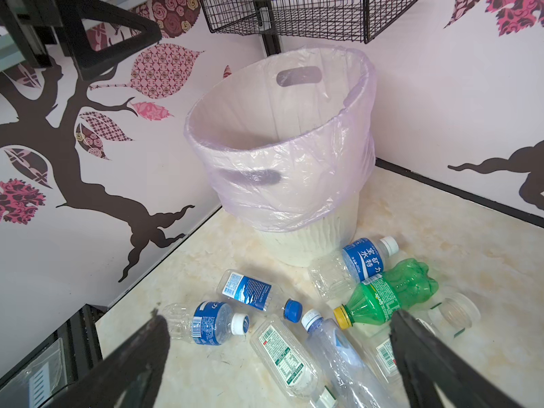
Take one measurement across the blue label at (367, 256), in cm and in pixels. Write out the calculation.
Real span ~ 4.7 cm
Opposite edges: (353, 264), (377, 251)
Apparent span = sqrt((377 - 353)**2 + (264 - 251)**2) = 27 px
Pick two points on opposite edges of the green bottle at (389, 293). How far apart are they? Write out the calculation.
Real span ~ 15.5 cm
Opposite edges: (337, 321), (427, 273)
Apparent span = sqrt((427 - 337)**2 + (321 - 273)**2) = 102 px
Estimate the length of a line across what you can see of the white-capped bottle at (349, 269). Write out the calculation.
Real span ~ 16.4 cm
Opposite edges: (315, 286), (399, 247)
Apparent span = sqrt((399 - 315)**2 + (286 - 247)**2) = 93 px
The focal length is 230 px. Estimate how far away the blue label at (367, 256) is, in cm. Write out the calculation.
Distance = focal length * real span / apparent span = 230 * 4.7 / 27 = 40.0 cm
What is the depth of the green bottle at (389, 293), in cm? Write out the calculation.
Distance = focal length * real span / apparent span = 230 * 15.5 / 102 = 35.0 cm
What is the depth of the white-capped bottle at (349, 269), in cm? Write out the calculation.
Distance = focal length * real span / apparent span = 230 * 16.4 / 93 = 40.6 cm
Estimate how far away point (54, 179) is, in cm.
43.2
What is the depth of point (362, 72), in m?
0.298
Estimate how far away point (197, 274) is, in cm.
52.4
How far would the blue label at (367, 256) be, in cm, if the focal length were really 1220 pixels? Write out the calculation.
Distance = focal length * real span / apparent span = 1220 * 4.7 / 27 = 212.4 cm
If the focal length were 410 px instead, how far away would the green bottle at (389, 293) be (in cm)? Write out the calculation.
Distance = focal length * real span / apparent span = 410 * 15.5 / 102 = 62.3 cm
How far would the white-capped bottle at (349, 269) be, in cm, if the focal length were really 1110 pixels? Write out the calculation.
Distance = focal length * real span / apparent span = 1110 * 16.4 / 93 = 195.7 cm
